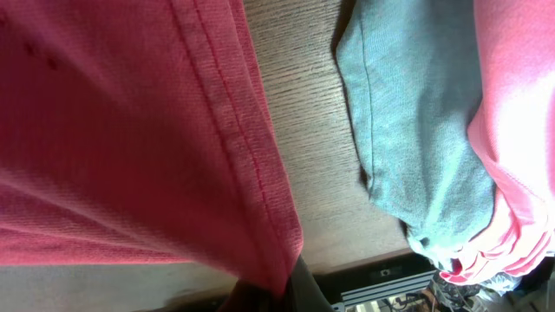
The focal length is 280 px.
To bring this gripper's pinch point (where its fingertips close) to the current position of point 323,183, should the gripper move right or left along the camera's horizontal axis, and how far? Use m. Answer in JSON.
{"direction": "right", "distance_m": 0.032}

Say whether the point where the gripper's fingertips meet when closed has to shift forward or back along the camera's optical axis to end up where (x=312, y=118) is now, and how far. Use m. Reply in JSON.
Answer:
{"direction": "forward", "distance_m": 0.048}

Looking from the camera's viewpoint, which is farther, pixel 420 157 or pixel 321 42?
pixel 420 157

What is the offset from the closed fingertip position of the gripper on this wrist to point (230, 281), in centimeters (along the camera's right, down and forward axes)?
(-4.3, 8.6, 17.4)

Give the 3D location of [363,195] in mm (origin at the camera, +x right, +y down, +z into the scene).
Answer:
(63, 29, 200)

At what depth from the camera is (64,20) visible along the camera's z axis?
92mm

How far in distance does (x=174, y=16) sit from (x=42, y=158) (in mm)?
77

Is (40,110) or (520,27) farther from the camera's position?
(40,110)

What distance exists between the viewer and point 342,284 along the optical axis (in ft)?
0.970

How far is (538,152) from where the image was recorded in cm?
11.5

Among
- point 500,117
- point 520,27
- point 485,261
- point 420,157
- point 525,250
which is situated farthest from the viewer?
point 485,261

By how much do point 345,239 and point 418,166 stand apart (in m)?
0.108

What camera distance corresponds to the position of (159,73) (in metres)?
0.104

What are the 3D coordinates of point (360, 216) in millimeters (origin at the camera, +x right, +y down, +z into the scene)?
(67, 48, 220)

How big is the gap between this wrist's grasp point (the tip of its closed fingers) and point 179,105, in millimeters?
67

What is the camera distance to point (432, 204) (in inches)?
6.93

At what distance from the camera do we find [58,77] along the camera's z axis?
10.4cm

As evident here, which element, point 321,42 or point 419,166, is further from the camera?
point 419,166

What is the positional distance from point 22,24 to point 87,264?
0.590 ft

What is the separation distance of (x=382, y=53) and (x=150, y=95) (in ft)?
0.311

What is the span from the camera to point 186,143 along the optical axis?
11.3cm

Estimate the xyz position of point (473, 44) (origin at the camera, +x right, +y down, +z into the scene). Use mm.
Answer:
(78, -44, 110)

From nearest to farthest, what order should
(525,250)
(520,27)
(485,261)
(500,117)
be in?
(520,27) → (500,117) → (525,250) → (485,261)

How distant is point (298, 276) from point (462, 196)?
14.8cm

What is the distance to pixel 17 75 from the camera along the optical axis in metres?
0.102

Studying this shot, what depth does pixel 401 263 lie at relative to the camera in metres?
0.294

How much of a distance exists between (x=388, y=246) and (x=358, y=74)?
0.206 m
